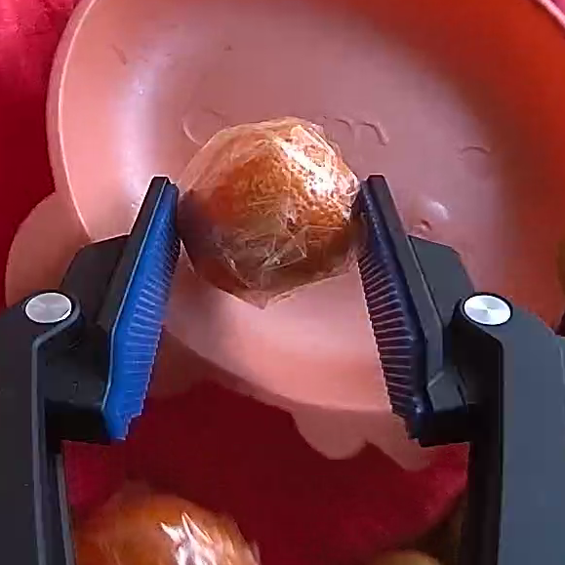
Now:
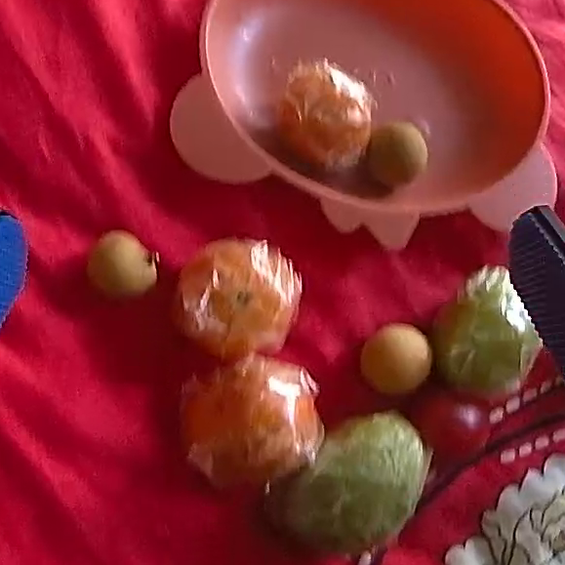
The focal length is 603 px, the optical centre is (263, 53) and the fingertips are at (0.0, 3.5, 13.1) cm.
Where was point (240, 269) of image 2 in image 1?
out of view
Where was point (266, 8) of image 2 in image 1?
[171, 27]
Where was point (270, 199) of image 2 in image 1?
[199, 408]
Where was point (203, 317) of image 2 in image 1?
out of view
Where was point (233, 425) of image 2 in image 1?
out of view
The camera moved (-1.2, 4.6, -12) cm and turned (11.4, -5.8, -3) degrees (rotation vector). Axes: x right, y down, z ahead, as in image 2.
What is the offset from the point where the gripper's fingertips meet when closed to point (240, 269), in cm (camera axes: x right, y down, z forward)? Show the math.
In image 1: out of view, so can't triangulate
Depth by eye ≈ 18.1 cm
Right of the camera ≈ -0.7 cm
Down from the camera ≈ 6.8 cm
From the fingertips = (right, down, depth) − fingertips = (-0.7, 6.8, 18.1) − (0.0, 3.5, 13.1) = (-0.7, 3.3, 5.0) cm
Would the fingertips close on that exact spot? no
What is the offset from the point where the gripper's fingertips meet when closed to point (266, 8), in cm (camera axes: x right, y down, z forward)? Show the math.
In image 1: (171, 27)
Lens distortion: small
Without the rotation = (171, 27) rotated by (-11.4, 5.8, 3) degrees = (231, 144)
Parallax in y = 144 − 8 = 136 px
Pixels from centre = 144 − 53 = 91 px
Depth = (focal length × move down − pixels from centre × move ahead) ÷ parallax = (603 × 4.6 − 91 × (-12)) ÷ 136 = (2773.8 − (-1092)) ÷ 136 = 3865.8 ÷ 136 = 28.4 cm
Right of the camera = (x − centre x) × depth ÷ focal length = (266 − 263) × 28.4 ÷ 603 = 0.1 cm
Down from the camera = (y − centre y) × depth ÷ focal length = (8 − 53) × 28.4 ÷ 603 = -2.1 cm
From the fingertips = (right, down, depth) − fingertips = (0.1, -2.1, 28.4) − (0.0, 3.5, 13.1) = (0.1, -5.6, 15.3) cm
Would the fingertips close on that exact spot? no
